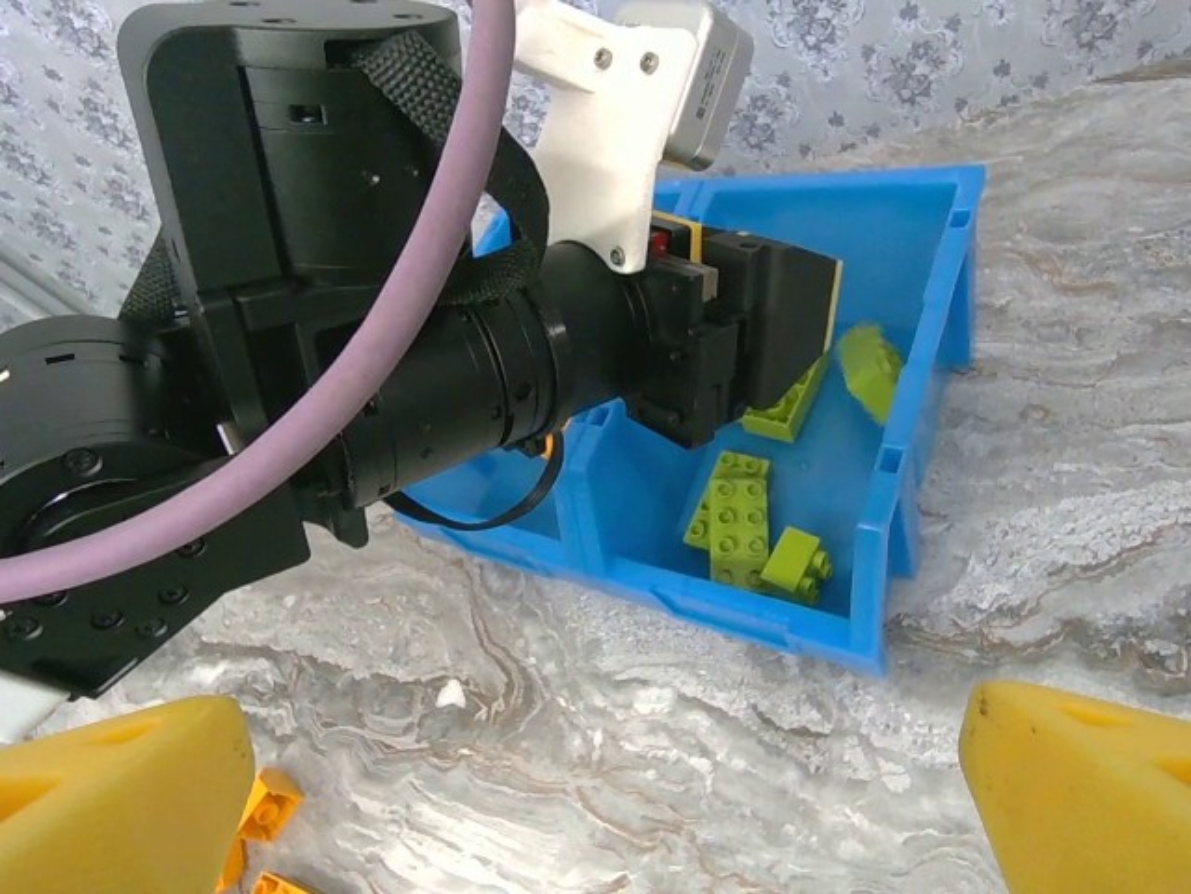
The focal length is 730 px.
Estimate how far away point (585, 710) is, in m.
0.410
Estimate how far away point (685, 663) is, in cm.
40.1
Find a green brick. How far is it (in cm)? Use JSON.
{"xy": [737, 501], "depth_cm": 42.1}
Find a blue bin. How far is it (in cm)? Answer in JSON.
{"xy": [609, 526], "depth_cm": 38.2}
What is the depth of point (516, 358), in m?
0.205
